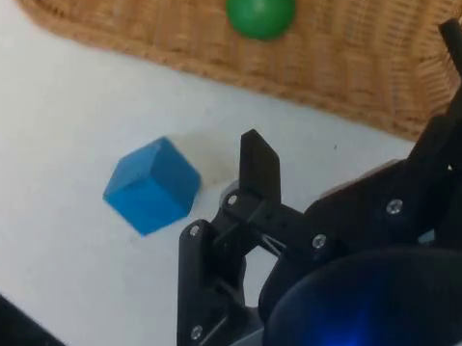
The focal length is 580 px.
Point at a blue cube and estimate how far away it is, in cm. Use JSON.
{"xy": [154, 184], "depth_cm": 43.8}
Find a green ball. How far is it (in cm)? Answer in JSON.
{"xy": [261, 4], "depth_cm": 34.1}
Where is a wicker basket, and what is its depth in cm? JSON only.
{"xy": [362, 56], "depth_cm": 39.2}
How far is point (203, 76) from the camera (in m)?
0.360
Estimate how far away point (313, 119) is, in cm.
45.0
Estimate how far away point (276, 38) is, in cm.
37.0
